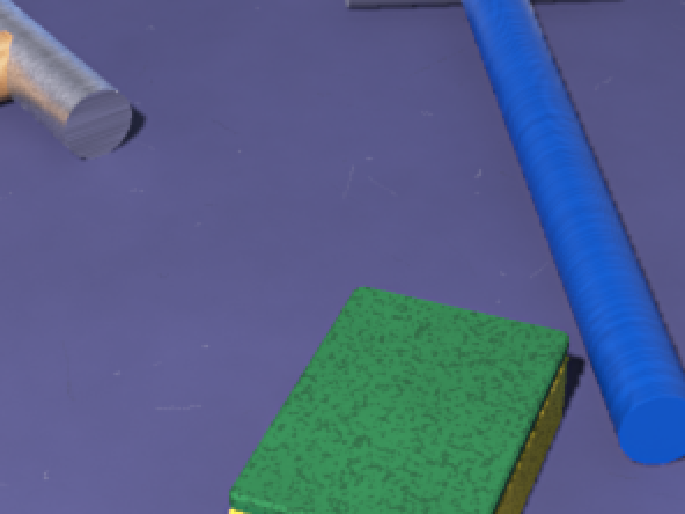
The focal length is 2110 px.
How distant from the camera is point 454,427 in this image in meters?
0.571

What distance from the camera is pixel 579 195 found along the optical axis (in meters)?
0.679

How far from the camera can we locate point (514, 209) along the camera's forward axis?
2.356 ft

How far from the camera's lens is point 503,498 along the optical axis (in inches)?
21.99

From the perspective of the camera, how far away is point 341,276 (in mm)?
683

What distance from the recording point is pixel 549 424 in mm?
603

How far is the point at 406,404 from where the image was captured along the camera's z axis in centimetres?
57.9

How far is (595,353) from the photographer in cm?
62.4

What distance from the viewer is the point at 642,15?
2.751 feet
